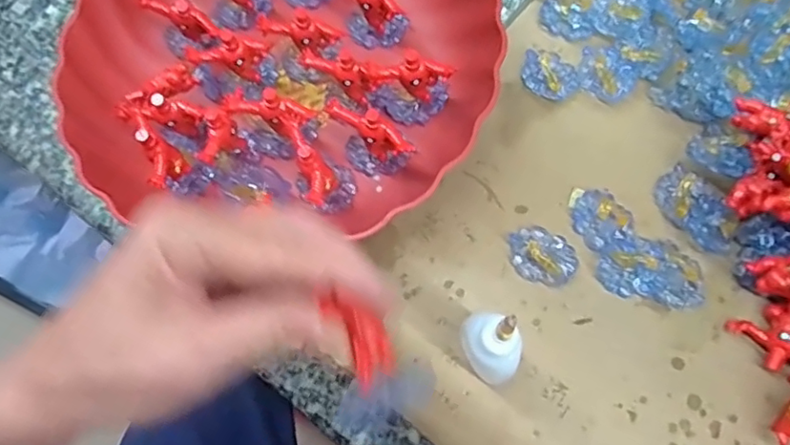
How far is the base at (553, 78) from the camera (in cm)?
36.2
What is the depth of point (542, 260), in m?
0.319
